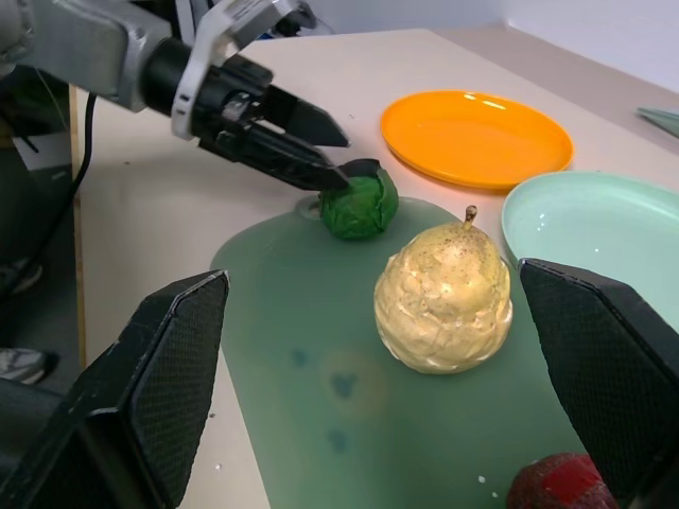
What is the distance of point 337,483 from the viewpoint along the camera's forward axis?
197 mm

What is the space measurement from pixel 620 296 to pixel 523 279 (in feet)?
0.09

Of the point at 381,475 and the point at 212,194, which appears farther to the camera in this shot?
the point at 212,194

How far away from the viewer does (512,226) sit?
33.5cm

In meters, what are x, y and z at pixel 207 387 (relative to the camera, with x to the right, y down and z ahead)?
(-0.025, 0.027, 0.083)

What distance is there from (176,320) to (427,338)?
0.15 meters

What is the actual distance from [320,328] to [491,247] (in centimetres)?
11.3

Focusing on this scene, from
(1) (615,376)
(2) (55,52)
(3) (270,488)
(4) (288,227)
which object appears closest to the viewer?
(1) (615,376)

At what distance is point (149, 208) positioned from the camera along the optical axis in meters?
0.34

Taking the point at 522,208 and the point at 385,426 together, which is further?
the point at 522,208

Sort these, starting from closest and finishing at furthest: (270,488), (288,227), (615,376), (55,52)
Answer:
(615,376) → (270,488) → (55,52) → (288,227)

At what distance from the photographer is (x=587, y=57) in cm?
70.1

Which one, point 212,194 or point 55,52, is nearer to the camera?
point 55,52

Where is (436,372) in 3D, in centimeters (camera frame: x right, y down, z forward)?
(5.4, 6.2, 22.0)

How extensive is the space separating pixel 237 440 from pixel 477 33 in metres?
0.82

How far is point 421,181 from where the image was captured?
0.39m

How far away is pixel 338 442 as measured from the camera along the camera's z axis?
21.0cm

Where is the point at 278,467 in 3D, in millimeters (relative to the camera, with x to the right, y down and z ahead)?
(-27, 103, 202)

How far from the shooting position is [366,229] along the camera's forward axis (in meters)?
0.30

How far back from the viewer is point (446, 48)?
27.54 inches

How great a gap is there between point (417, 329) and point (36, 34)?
263 millimetres

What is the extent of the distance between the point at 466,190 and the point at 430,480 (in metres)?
0.26

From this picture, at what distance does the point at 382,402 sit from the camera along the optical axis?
0.23 metres
